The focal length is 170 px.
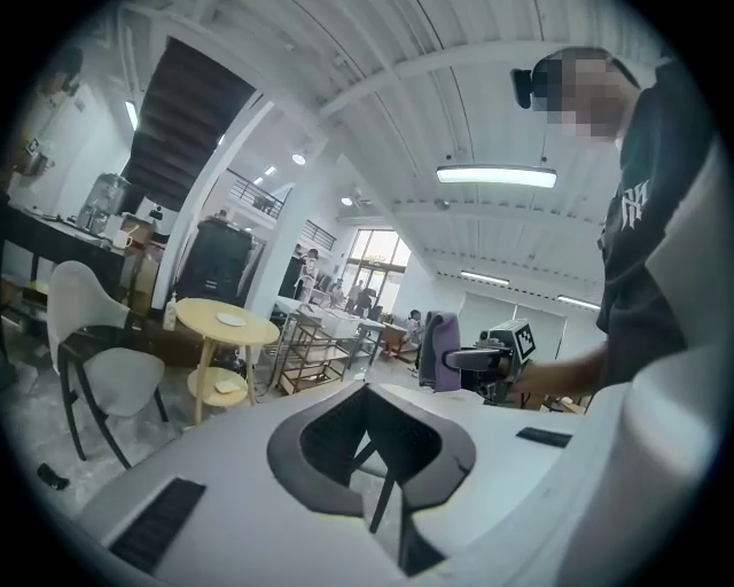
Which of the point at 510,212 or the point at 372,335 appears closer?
the point at 510,212

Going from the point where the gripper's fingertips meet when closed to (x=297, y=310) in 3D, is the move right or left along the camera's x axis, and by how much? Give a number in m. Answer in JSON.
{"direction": "left", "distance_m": 0.613}

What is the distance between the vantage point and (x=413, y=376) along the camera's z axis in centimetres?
310.1

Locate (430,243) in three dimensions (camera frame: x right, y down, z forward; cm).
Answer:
(148.1, -117.0, 386.0)

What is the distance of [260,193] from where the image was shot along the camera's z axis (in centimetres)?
525.0

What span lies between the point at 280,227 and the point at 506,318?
5.892 meters

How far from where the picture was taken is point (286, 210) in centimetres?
151.0

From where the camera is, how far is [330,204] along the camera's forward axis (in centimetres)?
578.4

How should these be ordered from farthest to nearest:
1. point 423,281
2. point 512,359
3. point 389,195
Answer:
point 423,281
point 389,195
point 512,359

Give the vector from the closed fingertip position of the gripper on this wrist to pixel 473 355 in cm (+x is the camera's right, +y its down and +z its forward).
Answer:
(15.4, 4.3, 12.4)

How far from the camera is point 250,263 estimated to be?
6.259ft

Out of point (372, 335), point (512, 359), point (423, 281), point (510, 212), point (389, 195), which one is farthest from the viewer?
point (423, 281)

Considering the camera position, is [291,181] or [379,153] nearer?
[379,153]

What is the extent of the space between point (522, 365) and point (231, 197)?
7003mm

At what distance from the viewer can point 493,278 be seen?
11.445 feet

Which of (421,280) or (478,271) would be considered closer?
(478,271)

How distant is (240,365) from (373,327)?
190.3cm

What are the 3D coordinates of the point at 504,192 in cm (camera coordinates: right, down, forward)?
(167.6, -124.8, 162.3)

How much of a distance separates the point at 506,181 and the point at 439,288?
4177 mm

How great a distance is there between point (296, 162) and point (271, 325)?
623.9 centimetres

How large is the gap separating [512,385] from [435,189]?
2.611 metres

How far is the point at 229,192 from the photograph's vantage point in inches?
75.94

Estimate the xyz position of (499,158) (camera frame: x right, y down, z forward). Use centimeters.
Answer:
(135.3, -138.4, 124.9)

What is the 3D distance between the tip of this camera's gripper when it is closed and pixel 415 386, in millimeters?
3090

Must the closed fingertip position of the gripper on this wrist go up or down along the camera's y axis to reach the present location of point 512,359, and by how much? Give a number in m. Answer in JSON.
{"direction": "down", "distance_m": 0.054}

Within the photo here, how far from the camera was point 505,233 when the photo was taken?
2345 millimetres

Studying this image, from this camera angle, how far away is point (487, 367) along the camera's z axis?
0.230m
